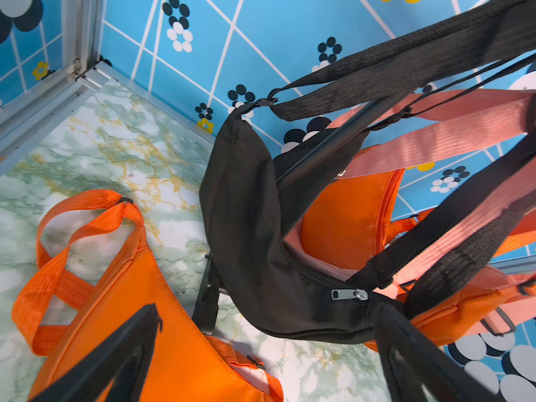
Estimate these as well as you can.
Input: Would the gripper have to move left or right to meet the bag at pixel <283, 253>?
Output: Right.
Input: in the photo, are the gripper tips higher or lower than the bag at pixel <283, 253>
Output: In the photo, the gripper tips appear lower than the bag at pixel <283, 253>.
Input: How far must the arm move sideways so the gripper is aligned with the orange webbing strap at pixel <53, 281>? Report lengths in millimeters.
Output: Probably 223 mm left.
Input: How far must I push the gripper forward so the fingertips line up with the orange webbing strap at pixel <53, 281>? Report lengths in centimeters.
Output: I'd say 11.1 cm.
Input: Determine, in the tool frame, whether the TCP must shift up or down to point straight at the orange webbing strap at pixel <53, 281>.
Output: The gripper should go down.
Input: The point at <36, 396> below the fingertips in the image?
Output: Yes.
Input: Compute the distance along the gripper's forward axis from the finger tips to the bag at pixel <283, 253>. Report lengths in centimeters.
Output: 14.7 cm along the approach axis.
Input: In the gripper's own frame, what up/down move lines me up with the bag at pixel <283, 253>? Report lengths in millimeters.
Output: Shift 99 mm down.
